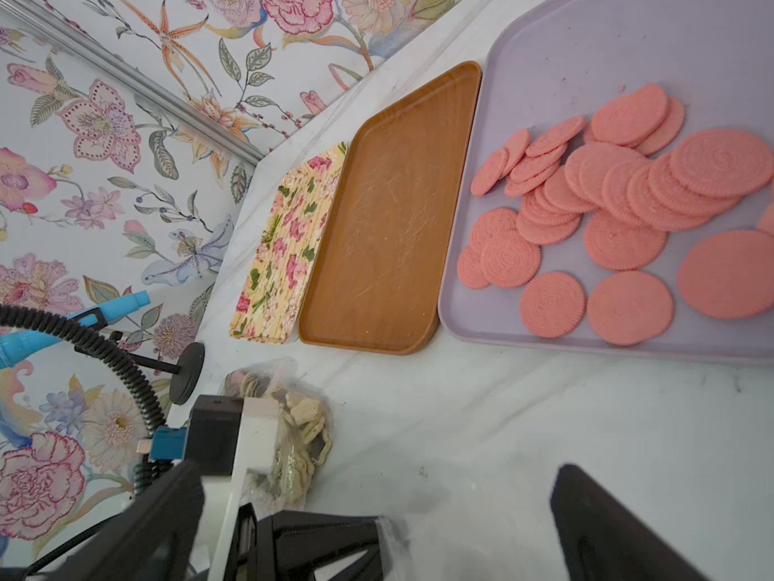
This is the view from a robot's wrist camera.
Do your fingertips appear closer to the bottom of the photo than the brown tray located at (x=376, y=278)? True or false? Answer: True.
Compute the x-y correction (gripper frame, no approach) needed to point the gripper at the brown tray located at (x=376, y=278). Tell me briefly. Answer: You'd move 0.4 cm to the left and 9.4 cm down.
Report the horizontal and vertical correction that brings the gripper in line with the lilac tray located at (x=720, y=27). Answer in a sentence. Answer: In the wrist camera view, aligning the jaws with the lilac tray located at (x=720, y=27) takes a move of 21.2 cm to the right and 11.2 cm up.
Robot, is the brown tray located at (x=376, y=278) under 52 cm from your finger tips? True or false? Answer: true
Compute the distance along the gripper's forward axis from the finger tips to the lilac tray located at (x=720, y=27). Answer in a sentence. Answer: Measured along the approach axis, the fingertips are short of the lilac tray located at (x=720, y=27) by 21.2 cm.
